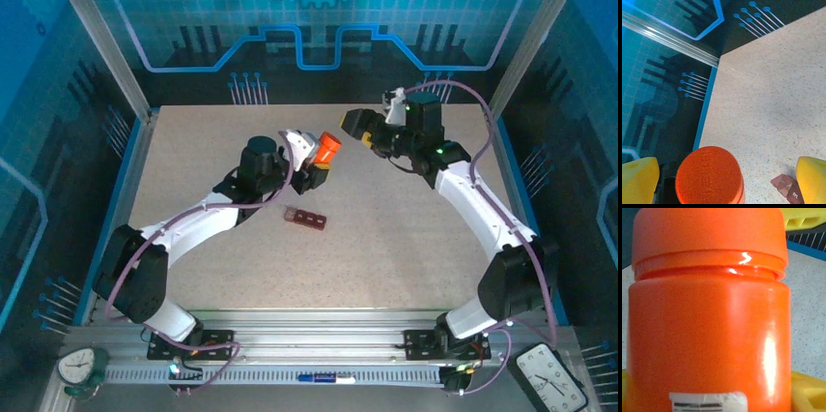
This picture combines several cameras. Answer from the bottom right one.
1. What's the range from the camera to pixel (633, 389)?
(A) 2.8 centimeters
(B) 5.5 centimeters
(B)
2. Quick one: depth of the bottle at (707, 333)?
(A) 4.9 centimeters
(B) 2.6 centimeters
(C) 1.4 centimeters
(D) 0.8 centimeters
(A)
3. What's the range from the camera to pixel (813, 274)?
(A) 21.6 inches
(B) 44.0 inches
(A)
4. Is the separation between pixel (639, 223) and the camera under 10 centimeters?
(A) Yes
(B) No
(A)
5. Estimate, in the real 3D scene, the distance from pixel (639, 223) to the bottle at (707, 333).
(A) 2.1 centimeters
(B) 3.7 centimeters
(B)
